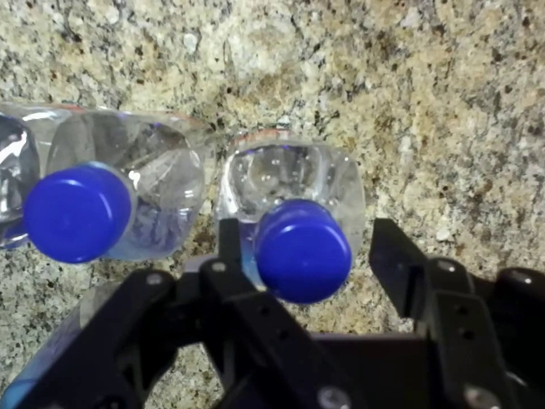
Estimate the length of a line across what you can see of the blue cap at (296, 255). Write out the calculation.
True span ≈ 2.8 cm
Edges: (261, 278), (340, 228)
Span in the image = √((340 - 261)² + (278 - 228)²) = 93 px
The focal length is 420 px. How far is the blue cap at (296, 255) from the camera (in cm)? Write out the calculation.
Depth = focal length · true span / span in the image = 420 · 2.8 / 93 = 12.6 cm
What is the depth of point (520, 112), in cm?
28.9
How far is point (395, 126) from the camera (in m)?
0.29
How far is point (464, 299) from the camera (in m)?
0.10
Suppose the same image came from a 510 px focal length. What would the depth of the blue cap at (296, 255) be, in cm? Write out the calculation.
Depth = focal length · true span / span in the image = 510 · 2.8 / 93 = 15.4 cm
